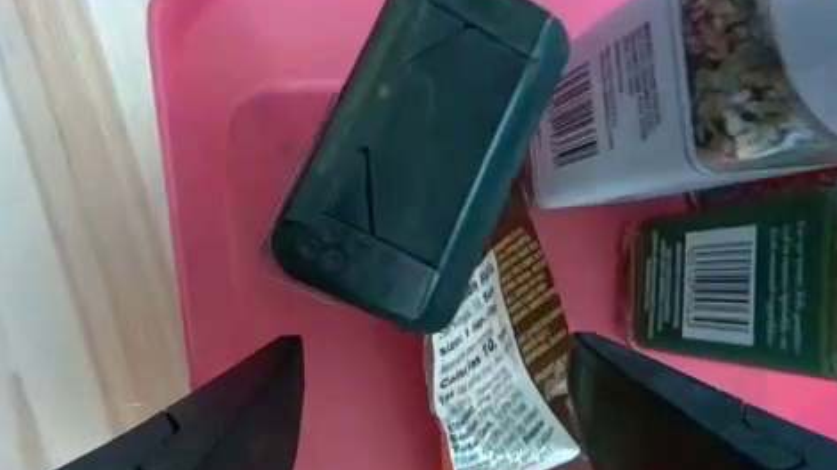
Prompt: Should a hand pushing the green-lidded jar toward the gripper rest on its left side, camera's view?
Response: No.

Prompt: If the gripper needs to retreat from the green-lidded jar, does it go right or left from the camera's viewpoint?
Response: Left.

